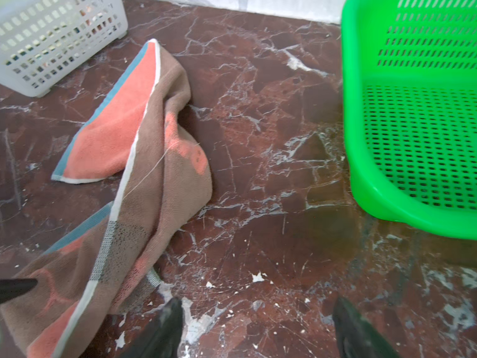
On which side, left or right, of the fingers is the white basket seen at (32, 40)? Pretty sure it's left.
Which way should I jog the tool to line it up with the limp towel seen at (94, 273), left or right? From what I can see, left.
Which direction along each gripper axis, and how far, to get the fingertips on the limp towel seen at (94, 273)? It's 12.8 centimeters to the left, 4.7 centimeters down and 6.2 centimeters forward in the gripper's frame.
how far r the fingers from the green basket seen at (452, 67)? My estimate: 37.5 centimeters.
